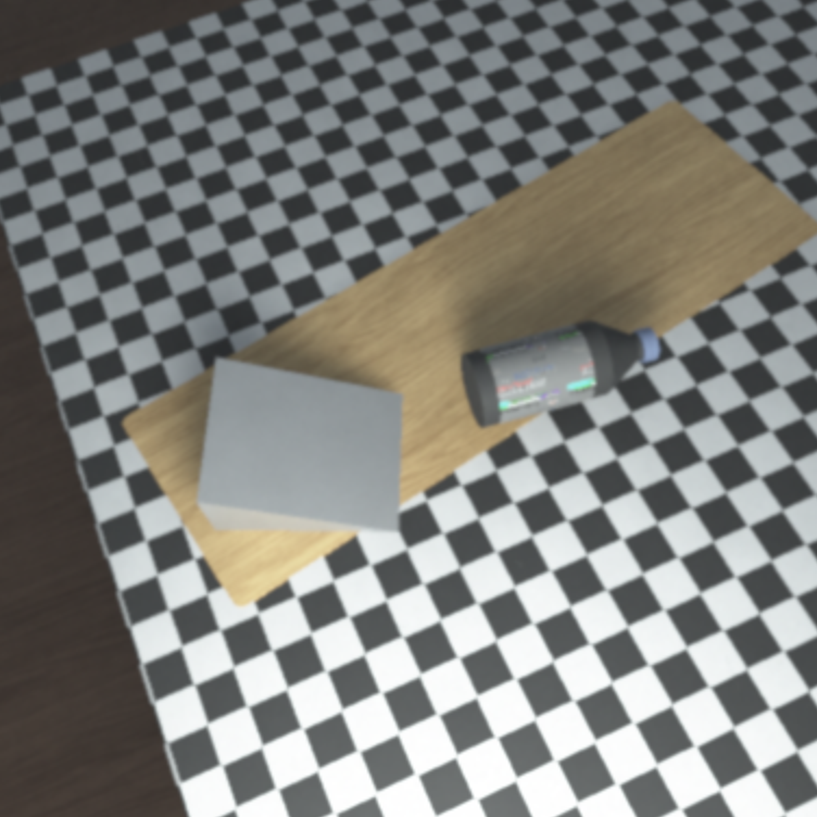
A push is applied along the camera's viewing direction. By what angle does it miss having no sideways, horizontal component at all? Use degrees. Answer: 29
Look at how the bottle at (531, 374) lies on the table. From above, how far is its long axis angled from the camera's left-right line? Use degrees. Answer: 16
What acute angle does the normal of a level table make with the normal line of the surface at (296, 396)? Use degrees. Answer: 21
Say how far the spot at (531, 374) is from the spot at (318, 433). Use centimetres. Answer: 19.0
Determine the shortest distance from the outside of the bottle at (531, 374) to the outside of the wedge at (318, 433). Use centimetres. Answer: 5.7
